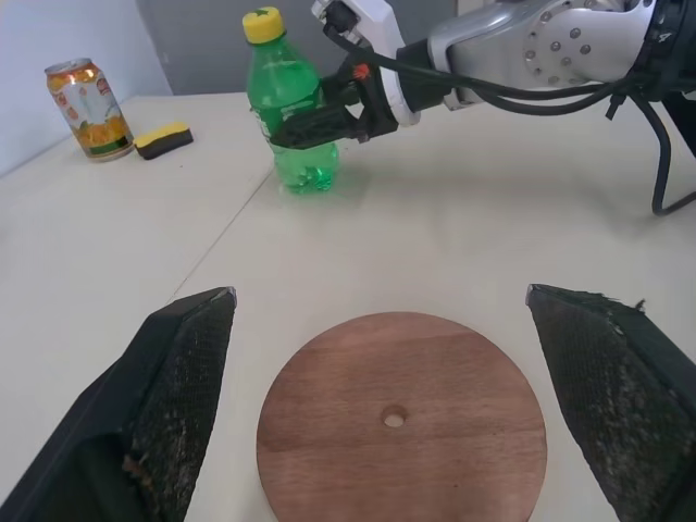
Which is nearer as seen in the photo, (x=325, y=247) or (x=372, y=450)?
(x=372, y=450)

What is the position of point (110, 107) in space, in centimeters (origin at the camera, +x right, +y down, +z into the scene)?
(-29.4, -19.5, 52.8)

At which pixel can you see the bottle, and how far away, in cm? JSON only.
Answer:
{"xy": [288, 103], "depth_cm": 34.7}

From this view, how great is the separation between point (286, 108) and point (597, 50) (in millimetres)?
221

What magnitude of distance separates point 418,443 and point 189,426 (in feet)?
0.49

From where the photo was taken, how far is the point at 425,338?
241mm

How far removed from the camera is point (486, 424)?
19.9 cm

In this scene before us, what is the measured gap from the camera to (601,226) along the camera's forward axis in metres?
0.31

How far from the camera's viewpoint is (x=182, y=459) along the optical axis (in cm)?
6.9

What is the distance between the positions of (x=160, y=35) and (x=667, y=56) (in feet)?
2.68

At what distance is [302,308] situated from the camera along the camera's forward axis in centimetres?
29.0

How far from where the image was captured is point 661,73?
0.25m

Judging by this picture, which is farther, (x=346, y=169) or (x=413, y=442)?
(x=346, y=169)

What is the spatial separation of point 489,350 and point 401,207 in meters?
0.17

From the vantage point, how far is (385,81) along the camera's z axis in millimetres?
303

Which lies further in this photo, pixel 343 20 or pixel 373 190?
pixel 373 190

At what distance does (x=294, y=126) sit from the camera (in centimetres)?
34.8

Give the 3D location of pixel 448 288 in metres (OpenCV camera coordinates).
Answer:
(0.066, 0.017, 0.282)
